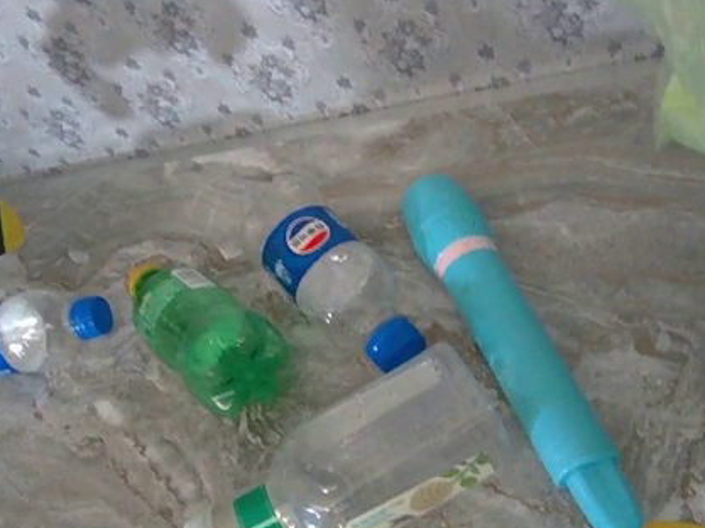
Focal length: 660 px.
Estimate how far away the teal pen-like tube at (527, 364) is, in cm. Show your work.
True size ≈ 3.2 cm
Edges: (498, 382), (554, 348)
Size in the image = sqrt((554 - 498)^2 + (382 - 348)^2) = 66 px
Depth = focal length * true size / size in the image = 660 * 3.2 / 66 = 32.0 cm
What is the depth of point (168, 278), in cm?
42.5
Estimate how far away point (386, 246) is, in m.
0.45
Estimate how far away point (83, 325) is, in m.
0.47
